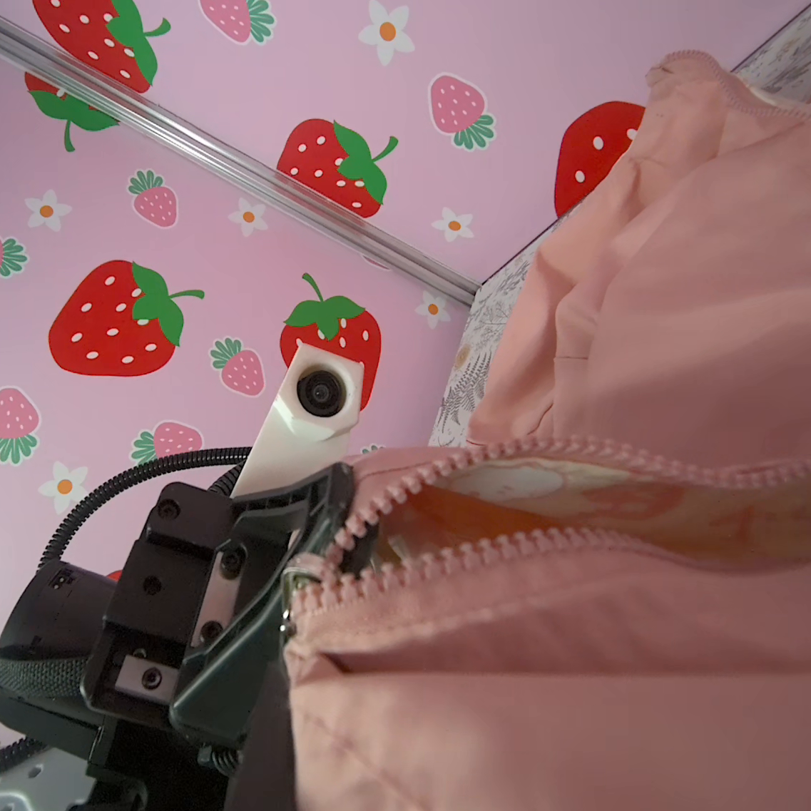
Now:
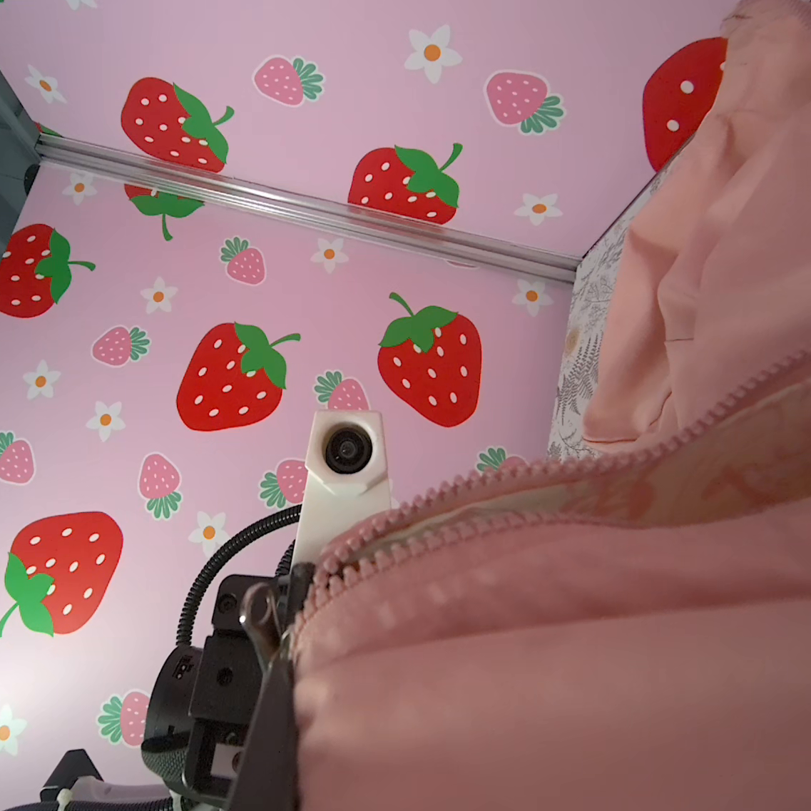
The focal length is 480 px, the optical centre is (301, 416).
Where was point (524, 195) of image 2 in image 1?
[444, 208]
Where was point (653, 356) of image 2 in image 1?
[540, 373]
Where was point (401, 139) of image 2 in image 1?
[341, 116]
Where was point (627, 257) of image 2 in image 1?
[530, 278]
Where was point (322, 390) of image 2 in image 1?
[218, 356]
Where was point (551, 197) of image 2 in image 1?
[466, 217]
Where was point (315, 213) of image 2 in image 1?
[241, 170]
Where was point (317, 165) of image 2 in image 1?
[250, 118]
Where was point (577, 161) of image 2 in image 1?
[495, 188]
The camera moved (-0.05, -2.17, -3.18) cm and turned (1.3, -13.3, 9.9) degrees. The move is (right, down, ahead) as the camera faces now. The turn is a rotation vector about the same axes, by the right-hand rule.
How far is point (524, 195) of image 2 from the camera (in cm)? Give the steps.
Match in image 1: (444, 208)
Lens distortion: small, but non-square pixels can throw off triangulation
Depth by eye ≈ 67.2 cm
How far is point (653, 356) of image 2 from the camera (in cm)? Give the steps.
Match in image 1: (540, 373)
Lens distortion: small
With the camera's turn undone = (540, 373) rotated by (-1.3, 13.3, -9.9) degrees = (686, 320)
Parallax in y = 320 - 356 = -36 px
Pixels from centre = 320 - 416 = -96 px
Depth = (focal length × move down - pixels from centre × move ahead) / parallax = (480 × (-2.17) - (-96) × (-3.18)) / (-36) = (-1041.6 - 305.28) / (-36) = -1346.88 / (-36) = 37.4 cm
